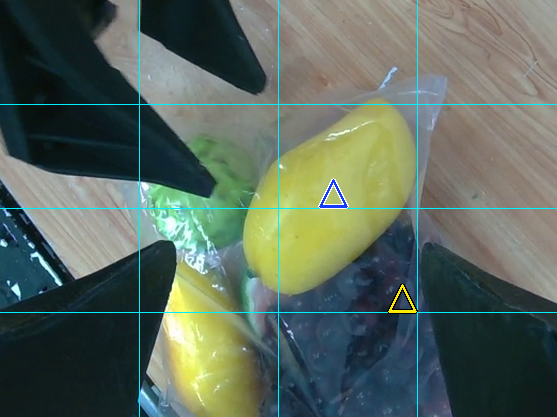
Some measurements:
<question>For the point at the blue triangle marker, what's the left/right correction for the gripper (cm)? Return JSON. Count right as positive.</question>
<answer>{"right_cm": 1.6}</answer>
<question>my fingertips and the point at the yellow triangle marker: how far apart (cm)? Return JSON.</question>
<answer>{"value_cm": 8.8}</answer>
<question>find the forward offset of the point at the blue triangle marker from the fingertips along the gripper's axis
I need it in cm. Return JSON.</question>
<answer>{"value_cm": 5.5}</answer>
